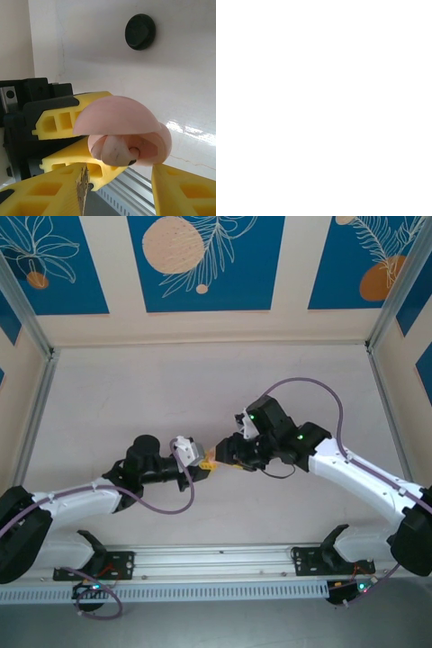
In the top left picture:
The straight-line distance between the gripper tips and the black round disc at 140,31 is 21 cm.
